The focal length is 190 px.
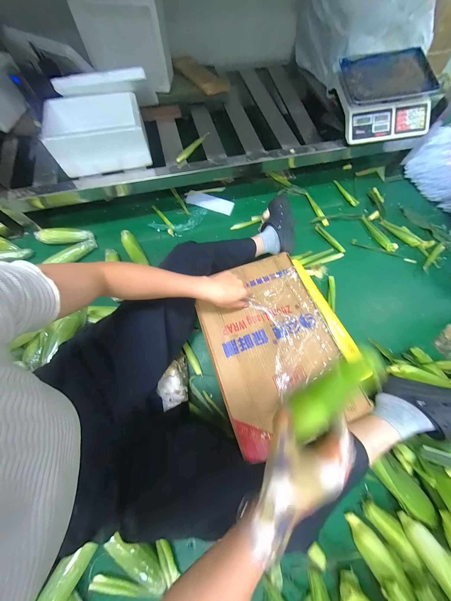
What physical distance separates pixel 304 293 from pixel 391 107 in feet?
2.903

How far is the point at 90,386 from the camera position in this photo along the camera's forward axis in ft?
1.344

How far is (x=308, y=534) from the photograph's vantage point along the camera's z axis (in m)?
0.325

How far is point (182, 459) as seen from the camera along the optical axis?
39.2 cm

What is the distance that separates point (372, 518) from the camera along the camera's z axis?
0.487 meters

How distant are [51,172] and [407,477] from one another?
1.460 m

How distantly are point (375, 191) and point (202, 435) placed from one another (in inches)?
48.18

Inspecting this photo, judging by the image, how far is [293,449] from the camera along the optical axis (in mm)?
249

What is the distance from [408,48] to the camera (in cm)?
77.2

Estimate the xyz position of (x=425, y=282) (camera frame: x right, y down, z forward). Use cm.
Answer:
(79.2, -7.1, 76.7)

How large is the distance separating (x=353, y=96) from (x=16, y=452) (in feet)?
4.141

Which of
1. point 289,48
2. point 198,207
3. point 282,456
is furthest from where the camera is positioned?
point 289,48

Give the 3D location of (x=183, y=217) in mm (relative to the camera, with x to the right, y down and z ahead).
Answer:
(-181, -359, 843)

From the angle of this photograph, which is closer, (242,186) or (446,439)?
(446,439)

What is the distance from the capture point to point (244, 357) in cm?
45.9

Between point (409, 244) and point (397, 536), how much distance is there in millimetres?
950

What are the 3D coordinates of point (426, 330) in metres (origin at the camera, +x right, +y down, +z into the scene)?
(0.729, 0.108, 0.704)

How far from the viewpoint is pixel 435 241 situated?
836mm

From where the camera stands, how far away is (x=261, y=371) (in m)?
0.450

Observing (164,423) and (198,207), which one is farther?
(198,207)

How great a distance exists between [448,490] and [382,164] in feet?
4.170

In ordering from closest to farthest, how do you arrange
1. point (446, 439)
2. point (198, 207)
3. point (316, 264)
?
1. point (446, 439)
2. point (316, 264)
3. point (198, 207)

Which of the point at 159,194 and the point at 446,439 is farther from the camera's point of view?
the point at 159,194
